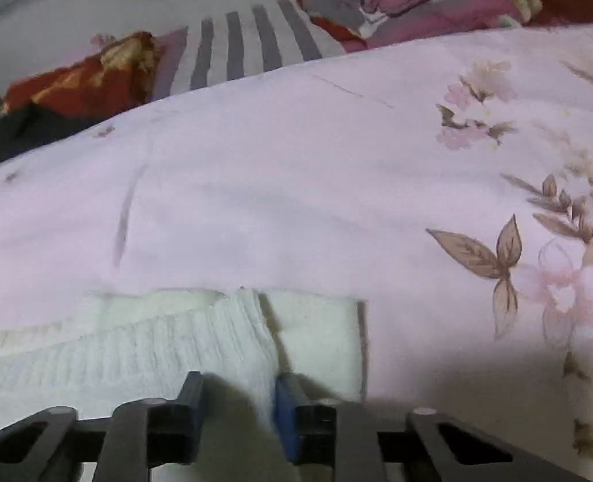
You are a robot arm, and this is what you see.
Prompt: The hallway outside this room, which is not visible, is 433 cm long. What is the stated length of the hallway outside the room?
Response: 433 cm.

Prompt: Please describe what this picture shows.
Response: A black gripper is positioned at a pale ribbed knitted item lying on a pink fabric surface with printed flowers, with other colorful and striped fabrics in the background.

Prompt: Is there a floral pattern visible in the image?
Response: Yes, there is.

Prompt: Could you estimate how far the garment at (102, 360) is from the camera? Round it.
Response: 0.15m

Prompt: Give me the depth of the point at (245, 45). Round it.
Response: 1.13m

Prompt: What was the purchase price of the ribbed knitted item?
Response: The photo cannot show its price.

